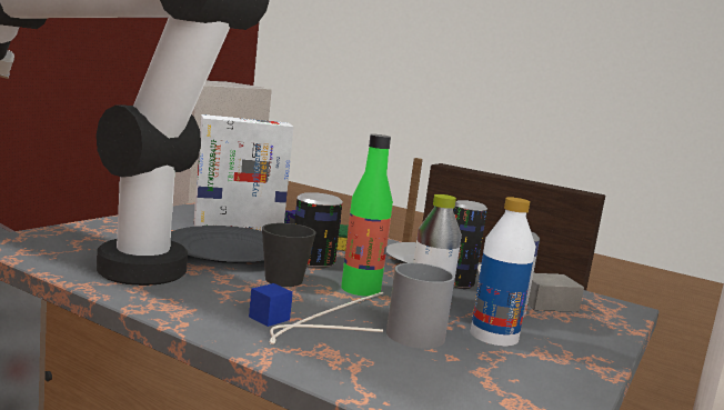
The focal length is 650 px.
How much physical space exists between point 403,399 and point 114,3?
610mm

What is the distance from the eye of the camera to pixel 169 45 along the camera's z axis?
31.65 inches

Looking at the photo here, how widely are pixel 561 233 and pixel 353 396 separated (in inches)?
87.82

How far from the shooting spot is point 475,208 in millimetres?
1007

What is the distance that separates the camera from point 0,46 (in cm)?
102.4

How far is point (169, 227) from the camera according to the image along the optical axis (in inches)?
36.07

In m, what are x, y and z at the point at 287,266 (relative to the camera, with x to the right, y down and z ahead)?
(-0.107, 0.088, 0.934)

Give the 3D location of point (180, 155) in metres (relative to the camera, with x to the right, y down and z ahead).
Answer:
(-0.248, -0.068, 0.890)

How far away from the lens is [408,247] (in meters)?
1.198

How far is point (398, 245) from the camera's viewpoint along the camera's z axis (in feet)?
3.911

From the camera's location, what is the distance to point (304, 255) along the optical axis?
0.942 metres

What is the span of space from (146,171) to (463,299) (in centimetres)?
49.4

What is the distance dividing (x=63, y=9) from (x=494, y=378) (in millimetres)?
741

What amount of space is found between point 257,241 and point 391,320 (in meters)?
0.397

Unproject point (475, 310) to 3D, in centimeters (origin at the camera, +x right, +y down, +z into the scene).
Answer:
(14.8, 13.7, 84.9)

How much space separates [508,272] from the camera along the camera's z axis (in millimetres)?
812

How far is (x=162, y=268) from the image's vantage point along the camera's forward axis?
2.907 ft
